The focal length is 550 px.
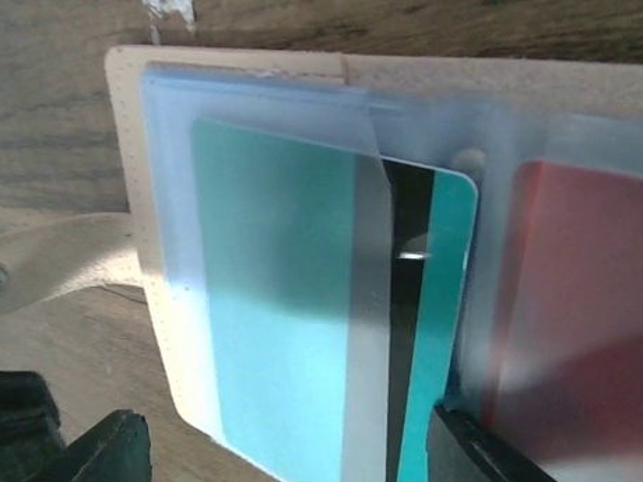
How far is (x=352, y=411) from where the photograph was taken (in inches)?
4.21

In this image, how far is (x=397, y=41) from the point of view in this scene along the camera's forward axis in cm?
8.1

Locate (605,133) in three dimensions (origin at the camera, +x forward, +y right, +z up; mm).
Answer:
(67, 34, 13)

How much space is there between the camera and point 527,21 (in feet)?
0.233

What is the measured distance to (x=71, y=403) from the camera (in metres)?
0.214

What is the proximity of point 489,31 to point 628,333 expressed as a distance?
4.3 cm

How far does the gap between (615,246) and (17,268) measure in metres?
0.128

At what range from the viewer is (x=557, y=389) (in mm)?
79

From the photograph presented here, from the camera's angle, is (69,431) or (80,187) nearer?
(80,187)

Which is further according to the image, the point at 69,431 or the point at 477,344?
the point at 69,431

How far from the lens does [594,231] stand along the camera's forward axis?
0.070 meters

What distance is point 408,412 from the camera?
0.099 metres

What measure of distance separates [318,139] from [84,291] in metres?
0.115

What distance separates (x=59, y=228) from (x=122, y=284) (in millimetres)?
23

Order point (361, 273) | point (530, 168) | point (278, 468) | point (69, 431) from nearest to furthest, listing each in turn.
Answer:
point (530, 168), point (361, 273), point (278, 468), point (69, 431)

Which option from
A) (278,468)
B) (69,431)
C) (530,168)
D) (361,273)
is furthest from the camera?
(69,431)

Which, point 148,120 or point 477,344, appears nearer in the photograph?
point 477,344

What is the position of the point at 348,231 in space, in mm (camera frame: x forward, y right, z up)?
(90, 4, 2)

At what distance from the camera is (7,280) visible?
0.426 feet

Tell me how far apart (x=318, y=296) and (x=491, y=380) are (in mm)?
32

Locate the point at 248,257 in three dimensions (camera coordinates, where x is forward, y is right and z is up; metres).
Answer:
(0.107, -0.015, -0.003)

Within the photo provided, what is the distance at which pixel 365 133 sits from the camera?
0.272 ft

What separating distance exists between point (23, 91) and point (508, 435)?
0.143 metres
